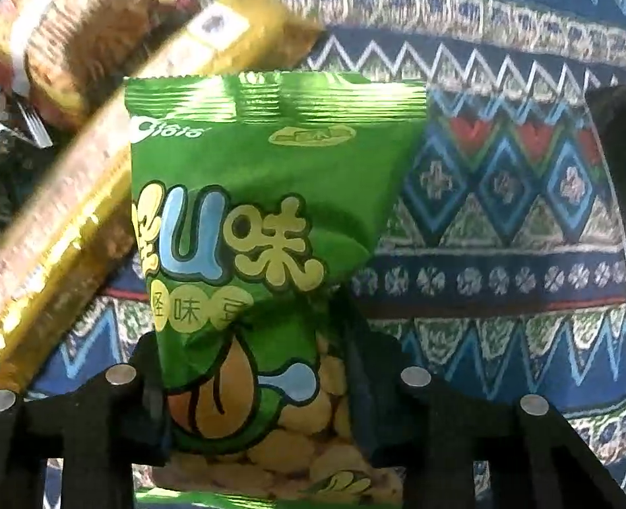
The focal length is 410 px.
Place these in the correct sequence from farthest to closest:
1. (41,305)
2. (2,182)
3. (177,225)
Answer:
1. (2,182)
2. (41,305)
3. (177,225)

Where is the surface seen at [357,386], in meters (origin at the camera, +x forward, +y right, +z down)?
(0.086, 0.010, 0.029)

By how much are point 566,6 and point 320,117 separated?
0.194 meters

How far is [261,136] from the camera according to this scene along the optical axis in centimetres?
8.9

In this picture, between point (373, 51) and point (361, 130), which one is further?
point (373, 51)

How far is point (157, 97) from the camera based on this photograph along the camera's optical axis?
95 mm

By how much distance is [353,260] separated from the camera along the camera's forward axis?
0.315 feet

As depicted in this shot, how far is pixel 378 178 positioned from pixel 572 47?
173 mm

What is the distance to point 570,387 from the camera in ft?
0.493

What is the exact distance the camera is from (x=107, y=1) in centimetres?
11.5

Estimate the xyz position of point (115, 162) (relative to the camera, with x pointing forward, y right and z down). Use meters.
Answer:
(0.120, -0.065, -0.029)

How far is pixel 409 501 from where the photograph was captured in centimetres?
5.7

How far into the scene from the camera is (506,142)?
0.540ft

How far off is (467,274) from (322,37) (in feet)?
0.392

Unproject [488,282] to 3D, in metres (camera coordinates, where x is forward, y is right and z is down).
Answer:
(0.158, 0.073, 0.013)

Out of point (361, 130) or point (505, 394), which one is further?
point (505, 394)

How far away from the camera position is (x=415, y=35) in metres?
0.165

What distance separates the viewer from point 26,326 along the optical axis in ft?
0.376

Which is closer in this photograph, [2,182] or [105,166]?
[105,166]

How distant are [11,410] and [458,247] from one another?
0.516 feet

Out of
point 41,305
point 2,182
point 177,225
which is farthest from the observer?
point 2,182

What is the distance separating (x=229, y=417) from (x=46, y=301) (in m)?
0.081

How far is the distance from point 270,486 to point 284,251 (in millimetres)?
57
